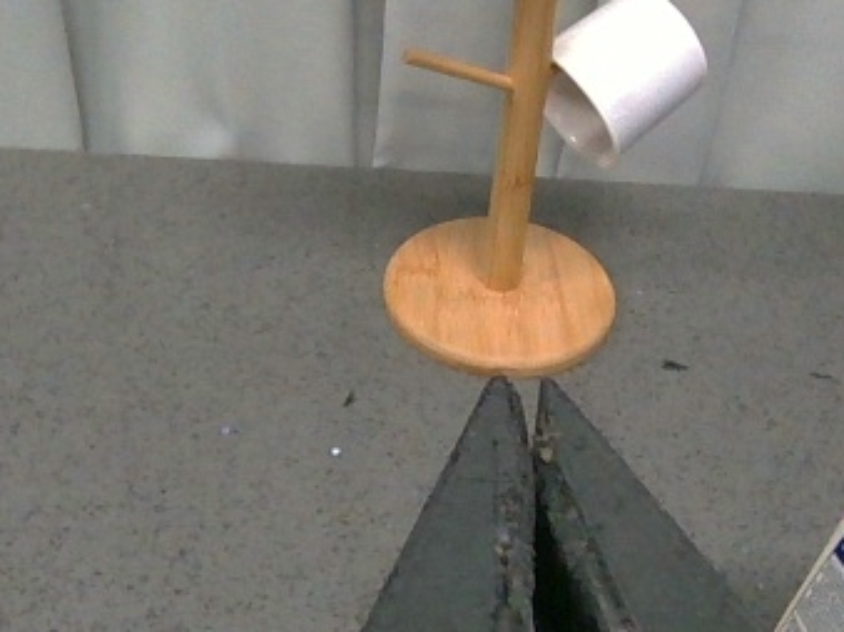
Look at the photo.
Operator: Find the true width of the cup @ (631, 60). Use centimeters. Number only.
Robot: 6.3
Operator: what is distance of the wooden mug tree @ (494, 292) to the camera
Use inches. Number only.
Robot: 21.8
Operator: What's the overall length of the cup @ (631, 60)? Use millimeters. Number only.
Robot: 91
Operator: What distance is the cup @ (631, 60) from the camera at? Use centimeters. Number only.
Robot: 47.9
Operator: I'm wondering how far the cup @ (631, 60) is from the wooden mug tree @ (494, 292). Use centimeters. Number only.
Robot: 15.1
